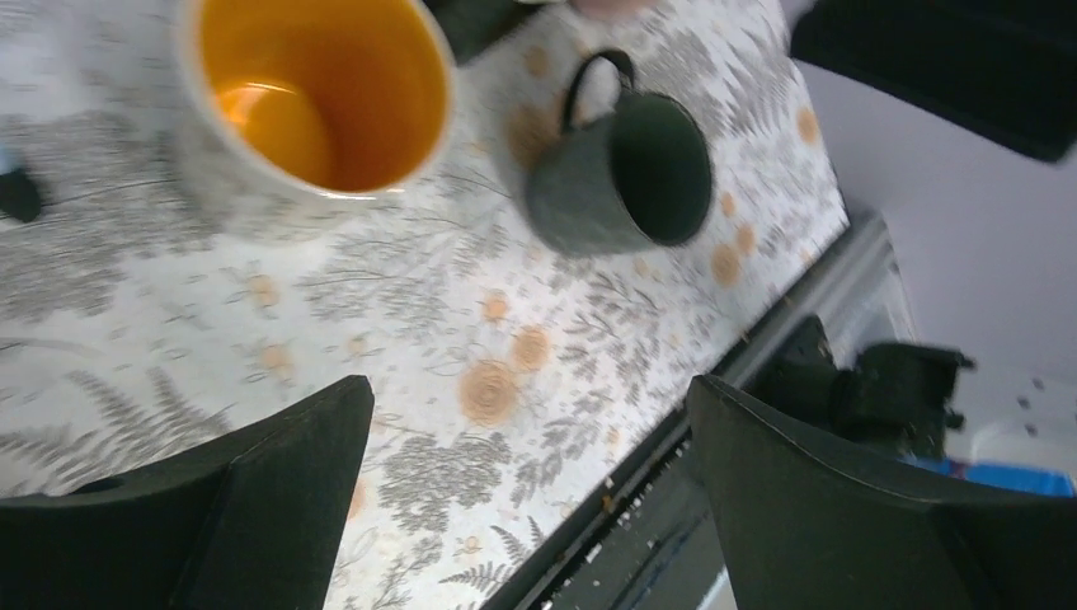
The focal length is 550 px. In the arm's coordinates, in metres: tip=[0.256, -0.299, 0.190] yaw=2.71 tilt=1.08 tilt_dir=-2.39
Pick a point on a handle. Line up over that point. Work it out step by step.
Handle: pixel (615, 56)
Going straight down, the gripper lands at: (343, 367)
Gap right in the image: about 0.126 m
Gap up in the image: about 0.180 m
Image right, in the arm's axes = (cos(yaw), sin(yaw)) = (cos(2.71), sin(2.71)) = (-0.908, 0.418)
Image up, in the arm's axes = (-sin(yaw), cos(yaw)) = (-0.418, -0.908)
Move = gap right * image right + gap up * image up = 0.126 * (-0.908, 0.418) + 0.180 * (-0.418, -0.908) = (-0.190, -0.111) m
Goal = tip + move = (0.256, -0.299) + (-0.190, -0.111) = (0.066, -0.410) m
Length of the move = sqrt((-0.190)^2 + (-0.111)^2) = 0.220 m
Lined up already (within 0.02 m)? 0.220 >= 0.02, so no
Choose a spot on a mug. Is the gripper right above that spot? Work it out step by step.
Mug: pixel (644, 149)
Going straight down, the gripper lands at: (343, 367)
Gap right in the image: about 0.175 m
Gap up in the image: about 0.143 m
Image right, in the arm's axes = (cos(yaw), sin(yaw)) = (cos(2.71), sin(2.71)) = (-0.908, 0.418)
Image up, in the arm's axes = (-sin(yaw), cos(yaw)) = (-0.418, -0.908)
Move = gap right * image right + gap up * image up = 0.175 * (-0.908, 0.418) + 0.143 * (-0.418, -0.908) = (-0.219, -0.057) m
Goal = tip + move = (0.256, -0.299) + (-0.219, -0.057) = (0.037, -0.356) m
Length of the move = sqrt((-0.219)^2 + (-0.057)^2) = 0.226 m
Lined up (within 0.02 m)? 0.226 >= 0.02, so no
